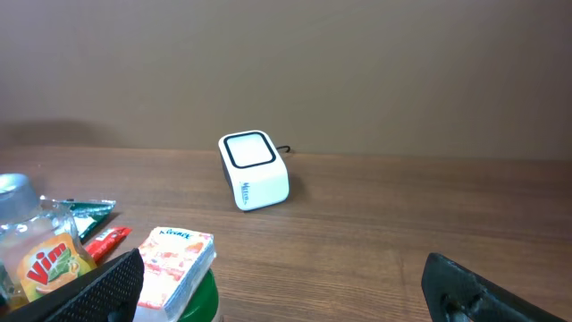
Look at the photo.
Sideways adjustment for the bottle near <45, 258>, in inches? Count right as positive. -7.6
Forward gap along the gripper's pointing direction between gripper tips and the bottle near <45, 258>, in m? 0.106
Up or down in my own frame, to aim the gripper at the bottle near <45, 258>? down
